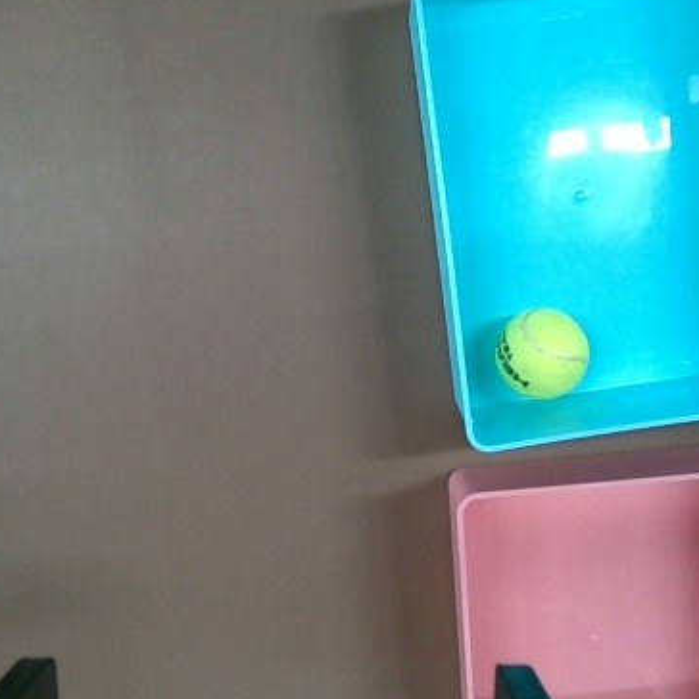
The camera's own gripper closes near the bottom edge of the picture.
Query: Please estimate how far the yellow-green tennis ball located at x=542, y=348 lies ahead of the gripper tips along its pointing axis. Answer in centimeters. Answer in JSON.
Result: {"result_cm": 36.4}
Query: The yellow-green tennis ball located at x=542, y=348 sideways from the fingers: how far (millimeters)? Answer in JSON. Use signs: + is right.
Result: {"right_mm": 162}
